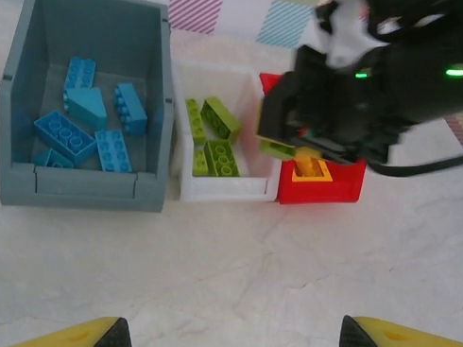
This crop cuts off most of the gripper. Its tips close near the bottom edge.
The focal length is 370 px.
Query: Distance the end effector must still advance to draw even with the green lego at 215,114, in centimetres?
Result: 43.8
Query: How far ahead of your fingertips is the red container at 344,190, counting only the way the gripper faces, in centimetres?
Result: 37.6
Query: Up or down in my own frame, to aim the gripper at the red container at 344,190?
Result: down
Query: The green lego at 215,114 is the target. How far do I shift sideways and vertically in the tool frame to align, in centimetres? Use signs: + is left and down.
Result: [2.3, 5.0]
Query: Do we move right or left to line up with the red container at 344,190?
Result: right
